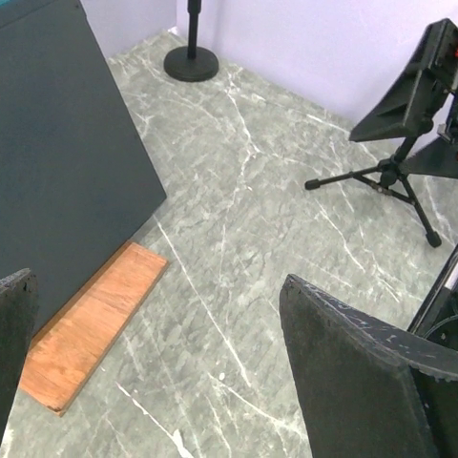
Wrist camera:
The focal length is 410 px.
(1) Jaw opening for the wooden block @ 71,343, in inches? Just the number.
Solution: 2.9
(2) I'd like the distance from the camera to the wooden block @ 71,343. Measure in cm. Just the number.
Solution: 46.5
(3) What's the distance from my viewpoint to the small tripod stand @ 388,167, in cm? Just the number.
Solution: 58.0
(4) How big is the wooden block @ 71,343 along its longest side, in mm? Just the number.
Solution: 216
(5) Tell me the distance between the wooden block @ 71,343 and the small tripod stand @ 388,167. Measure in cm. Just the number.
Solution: 48.7
